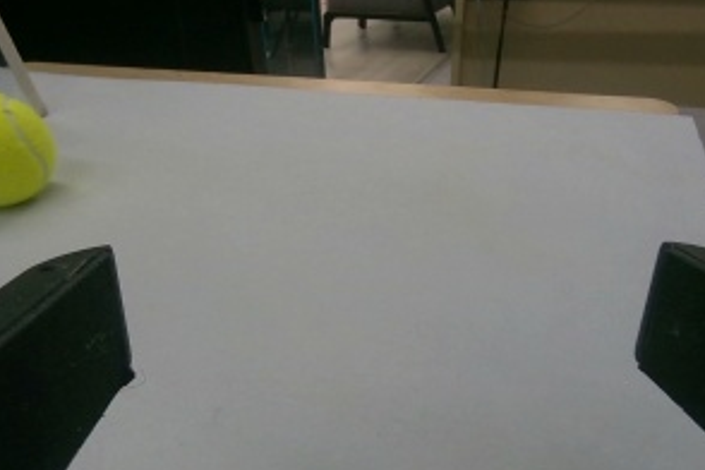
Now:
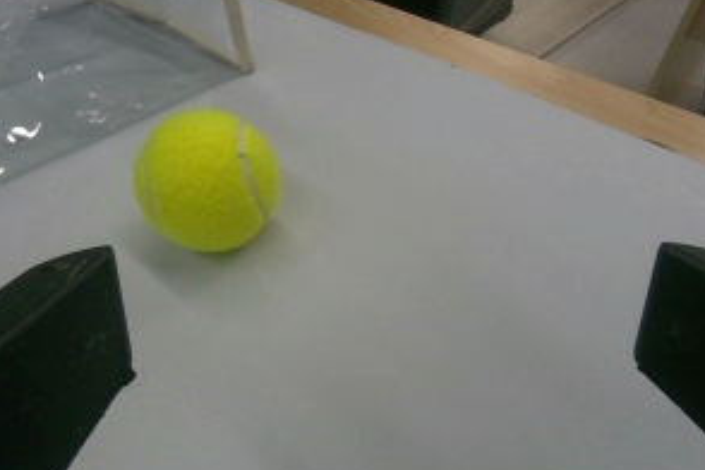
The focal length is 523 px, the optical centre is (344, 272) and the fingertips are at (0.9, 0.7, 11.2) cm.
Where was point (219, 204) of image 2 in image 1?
out of view
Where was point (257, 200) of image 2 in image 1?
[30, 146]
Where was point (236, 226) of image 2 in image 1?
[12, 167]
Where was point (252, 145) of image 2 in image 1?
[18, 107]
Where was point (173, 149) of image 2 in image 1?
out of view
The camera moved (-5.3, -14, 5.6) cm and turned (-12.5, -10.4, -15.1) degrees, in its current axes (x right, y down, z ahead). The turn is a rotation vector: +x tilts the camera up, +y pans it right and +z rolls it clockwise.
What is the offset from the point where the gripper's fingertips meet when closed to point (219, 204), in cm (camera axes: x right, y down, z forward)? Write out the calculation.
In image 1: out of view, so can't triangulate
Estimated depth ≈ 22.4 cm
Right of the camera = (x - centre x) · depth / focal length = (219 - 344) · 22.4 / 523 = -5.4 cm
Down from the camera = (y - centre y) · depth / focal length = (204 - 272) · 22.4 / 523 = -2.9 cm
Offset = (right, down, depth) - fingertips = (-5.4, -2.9, 22.4) - (0.9, 0.7, 11.2) = (-6.3, -3.6, 11.2) cm
Is that point where the fingertips would close? no
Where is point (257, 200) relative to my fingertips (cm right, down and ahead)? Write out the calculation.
In image 1: (30, 146)
Lens distortion: small
With the camera's turn undone = (30, 146) rotated by (12.5, 10.4, 15.1) degrees = (182, -35)
Shift in y = -35 - 200 = -235 px
Pixels from centre = -35 - 272 = -307 px
Depth = (focal length · move down - pixels from centre · move ahead) / shift = (523 · (-14) - (-307) · 5.6) / (-235) = (-7322 - (-1719.2)) / (-235) = -5602.8 / (-235) = 23.8 cm
Right of the camera = (x - centre x) · depth / focal length = (257 - 344) · 23.8 / 523 = -4.0 cm
Down from the camera = (y - centre y) · depth / focal length = (200 - 272) · 23.8 / 523 = -3.3 cm
Offset = (right, down, depth) - fingertips = (-4.0, -3.3, 23.8) - (0.9, 0.7, 11.2) = (-4.9, -4.0, 12.6) cm
Is that point where the fingertips would close? no
